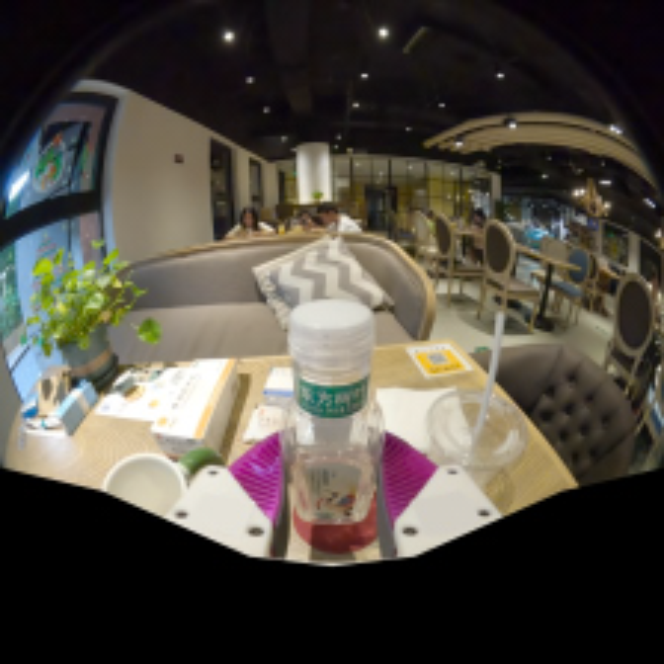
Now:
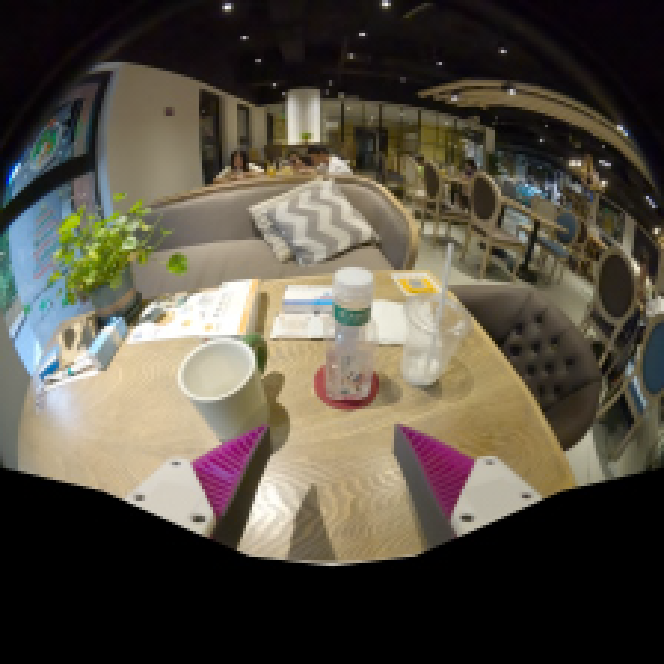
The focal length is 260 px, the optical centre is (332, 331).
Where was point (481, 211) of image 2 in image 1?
[495, 263]
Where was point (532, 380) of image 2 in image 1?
[564, 447]
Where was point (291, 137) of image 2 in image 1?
[303, 196]
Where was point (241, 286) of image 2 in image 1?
[212, 367]
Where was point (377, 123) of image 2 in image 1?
[386, 179]
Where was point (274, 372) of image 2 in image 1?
hidden
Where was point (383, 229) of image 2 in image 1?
[396, 292]
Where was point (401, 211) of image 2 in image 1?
[415, 270]
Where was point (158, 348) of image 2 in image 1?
[121, 428]
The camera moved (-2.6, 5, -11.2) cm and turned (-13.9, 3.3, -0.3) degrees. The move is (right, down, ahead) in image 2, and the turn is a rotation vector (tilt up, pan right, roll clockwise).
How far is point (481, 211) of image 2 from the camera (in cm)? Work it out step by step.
Match in image 1: (495, 263)
Lens distortion: too large to triangulate
Estimated depth: about 183.0 cm
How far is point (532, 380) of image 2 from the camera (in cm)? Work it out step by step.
Match in image 1: (564, 447)
Lens distortion: too large to triangulate
Estimated depth: about 60.2 cm
